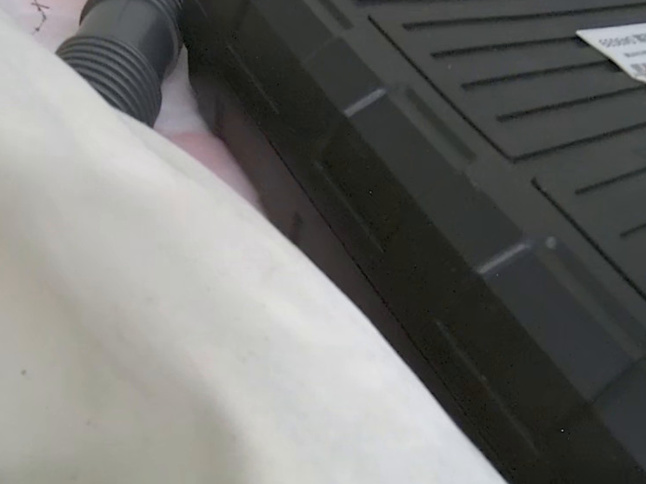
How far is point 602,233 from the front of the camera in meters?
0.174

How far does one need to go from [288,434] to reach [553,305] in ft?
0.294

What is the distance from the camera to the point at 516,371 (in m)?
0.155

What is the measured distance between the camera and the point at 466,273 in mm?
163

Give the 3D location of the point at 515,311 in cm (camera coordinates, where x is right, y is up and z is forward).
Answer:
(4.8, -1.7, 15.6)

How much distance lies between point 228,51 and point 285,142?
0.158 ft

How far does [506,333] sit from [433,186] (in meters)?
0.044

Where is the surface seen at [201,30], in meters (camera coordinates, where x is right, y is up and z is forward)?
(-0.052, 0.082, 0.245)

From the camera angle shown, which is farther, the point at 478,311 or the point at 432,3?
the point at 432,3

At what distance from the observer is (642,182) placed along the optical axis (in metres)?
0.201

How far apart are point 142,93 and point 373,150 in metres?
0.094

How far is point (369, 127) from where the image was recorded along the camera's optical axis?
0.616 ft

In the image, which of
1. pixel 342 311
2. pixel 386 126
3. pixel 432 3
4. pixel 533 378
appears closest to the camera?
pixel 342 311

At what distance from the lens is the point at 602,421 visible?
141 mm

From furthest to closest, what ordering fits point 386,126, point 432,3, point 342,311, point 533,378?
1. point 432,3
2. point 386,126
3. point 533,378
4. point 342,311

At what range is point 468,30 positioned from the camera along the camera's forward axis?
0.237m

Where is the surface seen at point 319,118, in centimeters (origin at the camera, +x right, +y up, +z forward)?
(-0.2, 3.8, 19.9)

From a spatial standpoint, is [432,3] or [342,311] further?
[432,3]

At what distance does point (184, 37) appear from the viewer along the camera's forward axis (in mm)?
261

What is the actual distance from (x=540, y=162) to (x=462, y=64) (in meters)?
0.048

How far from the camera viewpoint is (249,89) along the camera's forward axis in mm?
225

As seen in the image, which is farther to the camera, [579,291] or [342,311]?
[579,291]
